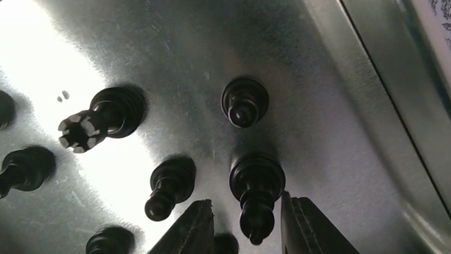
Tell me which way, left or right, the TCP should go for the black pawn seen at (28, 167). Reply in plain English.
Confirmed: left.

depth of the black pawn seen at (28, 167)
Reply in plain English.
That's 11.0 centimeters.

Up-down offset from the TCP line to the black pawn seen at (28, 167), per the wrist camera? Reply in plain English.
Nudge it 0.5 centimeters up.

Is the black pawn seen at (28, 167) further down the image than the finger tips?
No.

